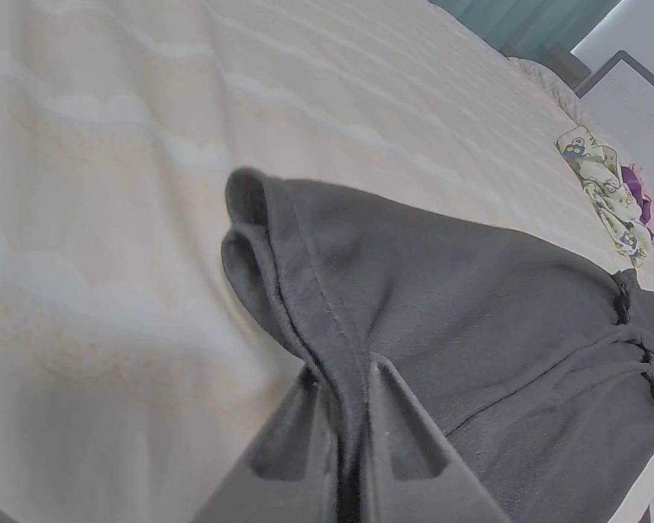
Depth order question: does the spot at pixel (385, 6) come after the spot at pixel (165, 354) going away from the camera?
yep
Estimate how far the spot at pixel (444, 290) lies from the spot at pixel (165, 354) in the physical scene.
Approximately 12.3 cm.
How far apart, point to point, are the spot at pixel (385, 6) and the spot at pixel (523, 54)?
Estimated: 152.3 cm.
Is the spot at pixel (444, 290) farther from the camera than the spot at pixel (523, 54), or is it the other way around?
The spot at pixel (523, 54) is further away.
Say whether the spot at pixel (233, 421) is located less than 19 cm from the camera that shot this.
yep
camera to the spot at pixel (589, 54) distance pls
Estimated at 111.6 cm.
i need the depth for the spot at pixel (553, 400)
It's roughly 15.2 cm from the lens.
